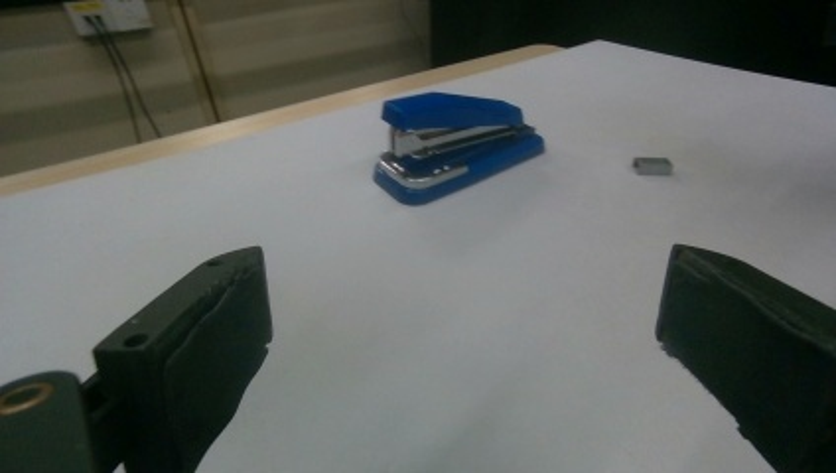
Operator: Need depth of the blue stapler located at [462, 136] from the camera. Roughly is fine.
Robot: 30 centimeters
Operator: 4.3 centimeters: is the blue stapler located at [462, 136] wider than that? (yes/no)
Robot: yes
